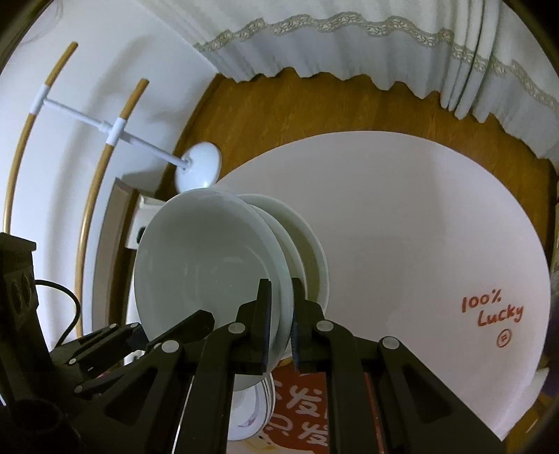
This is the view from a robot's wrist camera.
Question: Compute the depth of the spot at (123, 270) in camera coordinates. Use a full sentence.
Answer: Looking through the camera, the spot at (123, 270) is about 95.2 centimeters away.

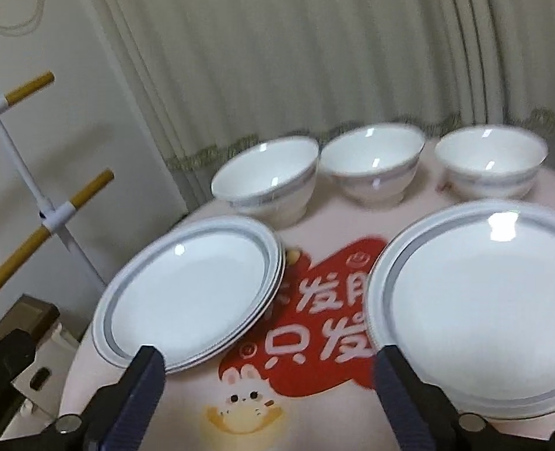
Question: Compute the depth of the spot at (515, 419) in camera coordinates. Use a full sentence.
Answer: Looking through the camera, the spot at (515, 419) is about 13.6 centimeters away.

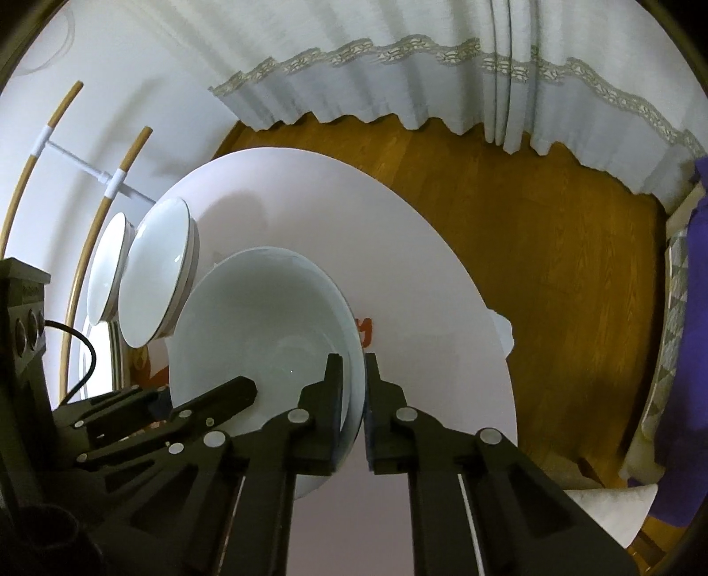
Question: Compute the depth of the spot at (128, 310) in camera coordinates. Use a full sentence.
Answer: Looking through the camera, the spot at (128, 310) is about 16.9 centimeters away.

